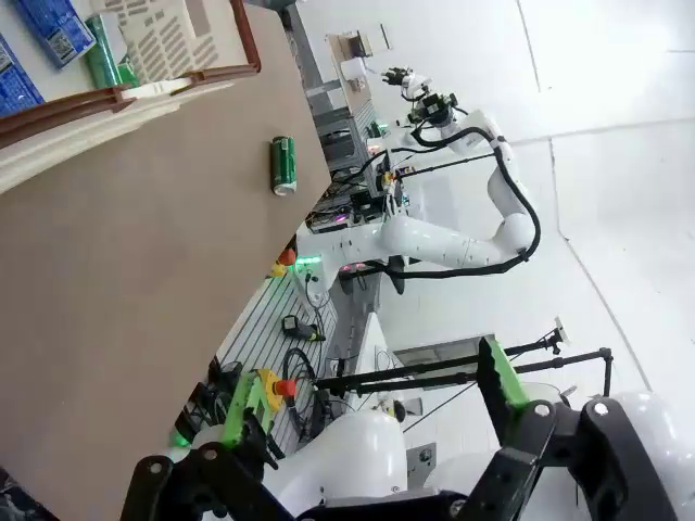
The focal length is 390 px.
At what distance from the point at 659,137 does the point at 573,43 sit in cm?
164.5

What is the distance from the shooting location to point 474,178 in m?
4.198

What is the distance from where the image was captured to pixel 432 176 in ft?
10.807

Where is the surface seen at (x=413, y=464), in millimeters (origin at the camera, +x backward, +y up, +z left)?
(-1255, -692, -228)

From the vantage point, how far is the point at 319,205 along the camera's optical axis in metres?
3.131

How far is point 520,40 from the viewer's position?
3.656 m

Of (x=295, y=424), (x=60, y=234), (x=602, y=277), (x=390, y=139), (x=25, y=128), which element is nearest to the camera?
(x=25, y=128)

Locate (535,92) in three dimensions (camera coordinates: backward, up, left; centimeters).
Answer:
(-391.7, 203.2, -218.4)

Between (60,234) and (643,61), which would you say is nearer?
(60,234)

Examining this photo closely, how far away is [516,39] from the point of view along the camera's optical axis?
366.3cm

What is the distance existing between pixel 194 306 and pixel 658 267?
4.577 m

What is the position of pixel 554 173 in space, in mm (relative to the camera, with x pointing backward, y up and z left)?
(-4316, 1164, -2545)

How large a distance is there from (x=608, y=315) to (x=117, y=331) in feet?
13.088

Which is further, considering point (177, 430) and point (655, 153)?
point (655, 153)

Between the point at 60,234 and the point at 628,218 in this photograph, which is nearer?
the point at 60,234

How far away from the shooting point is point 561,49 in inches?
140.27

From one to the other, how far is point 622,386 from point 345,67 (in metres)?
3.287

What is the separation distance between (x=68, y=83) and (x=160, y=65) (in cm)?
11.7

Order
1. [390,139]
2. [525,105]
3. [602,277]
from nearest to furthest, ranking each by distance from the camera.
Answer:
[390,139]
[602,277]
[525,105]

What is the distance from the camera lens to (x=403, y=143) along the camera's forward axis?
2.819 m

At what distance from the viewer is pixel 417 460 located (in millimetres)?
1256

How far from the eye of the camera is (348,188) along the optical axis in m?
3.067

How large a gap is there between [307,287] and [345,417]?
71.6 centimetres
